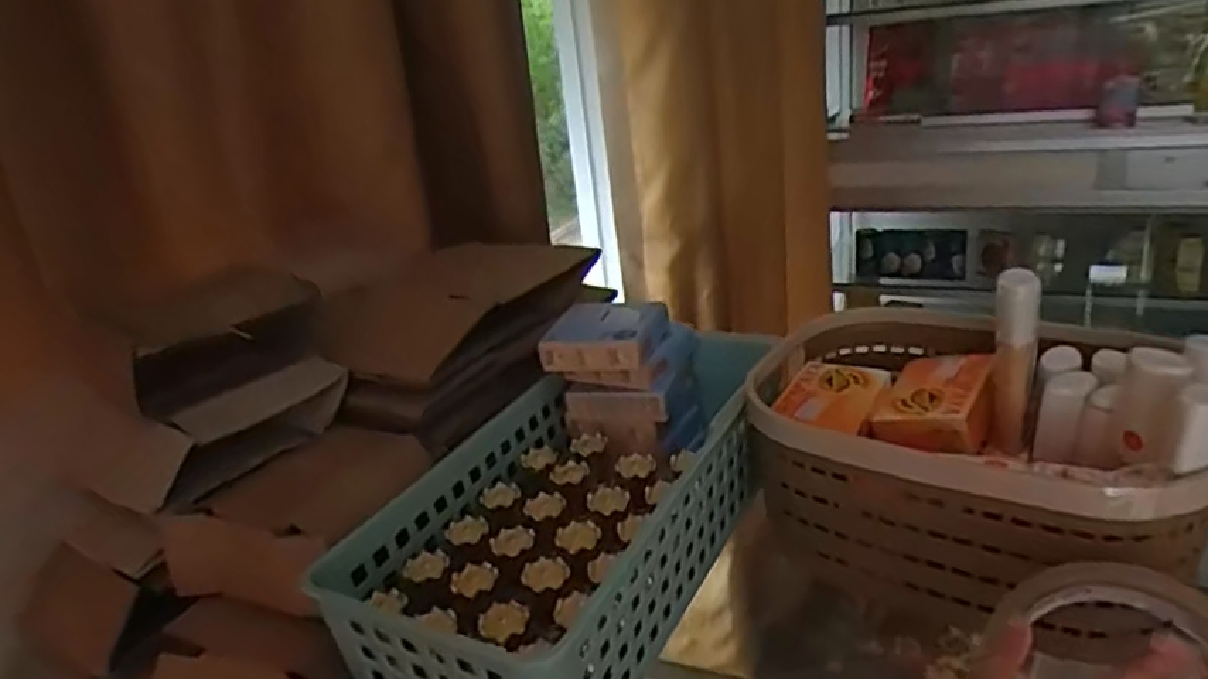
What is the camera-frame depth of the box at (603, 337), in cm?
49.7
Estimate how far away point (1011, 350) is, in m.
0.405
